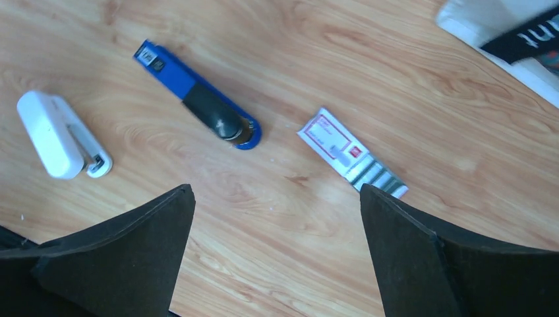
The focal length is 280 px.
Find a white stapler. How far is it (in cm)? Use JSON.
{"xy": [70, 152], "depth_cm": 27.1}
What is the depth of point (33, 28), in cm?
32.2
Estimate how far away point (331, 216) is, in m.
0.310
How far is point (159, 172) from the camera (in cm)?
32.0
